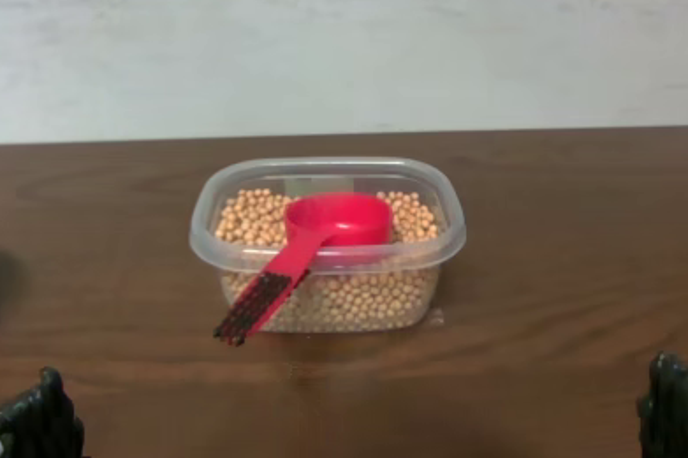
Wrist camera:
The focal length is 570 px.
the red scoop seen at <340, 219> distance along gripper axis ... 23 centimeters
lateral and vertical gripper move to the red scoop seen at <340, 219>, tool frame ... left by 1 centimeter, down by 6 centimeters
